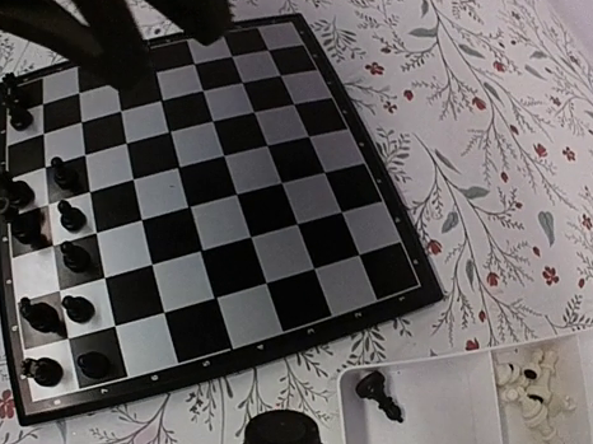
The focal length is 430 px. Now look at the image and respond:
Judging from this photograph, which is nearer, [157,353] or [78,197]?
[157,353]

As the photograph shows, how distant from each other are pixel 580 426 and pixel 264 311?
0.856ft

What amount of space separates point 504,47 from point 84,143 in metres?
0.435

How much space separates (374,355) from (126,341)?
0.155 meters

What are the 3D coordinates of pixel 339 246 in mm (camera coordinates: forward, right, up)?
(279, 27, -16)

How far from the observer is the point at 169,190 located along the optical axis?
0.279 metres

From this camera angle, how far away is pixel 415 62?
38.7cm

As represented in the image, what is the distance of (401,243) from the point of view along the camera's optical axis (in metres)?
0.286

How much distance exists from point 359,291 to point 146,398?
0.148 m

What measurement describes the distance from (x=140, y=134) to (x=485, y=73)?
33.4 centimetres

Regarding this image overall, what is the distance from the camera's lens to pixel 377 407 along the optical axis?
0.827ft

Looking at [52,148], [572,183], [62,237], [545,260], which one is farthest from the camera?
[572,183]

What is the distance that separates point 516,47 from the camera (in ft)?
1.411

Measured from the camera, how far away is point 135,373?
0.229 meters

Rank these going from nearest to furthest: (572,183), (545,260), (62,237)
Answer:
(62,237), (545,260), (572,183)

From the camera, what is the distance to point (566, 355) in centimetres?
28.1

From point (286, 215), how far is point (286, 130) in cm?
6.9

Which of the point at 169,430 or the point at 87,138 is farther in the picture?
the point at 87,138

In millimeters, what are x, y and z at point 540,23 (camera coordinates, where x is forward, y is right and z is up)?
(467, 319, 260)

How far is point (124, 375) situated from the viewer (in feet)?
0.744

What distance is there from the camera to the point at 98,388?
0.725 ft

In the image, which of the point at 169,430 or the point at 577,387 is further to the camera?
the point at 577,387

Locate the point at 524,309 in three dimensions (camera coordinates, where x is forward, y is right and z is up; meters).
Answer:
(0.296, 0.175, -0.065)
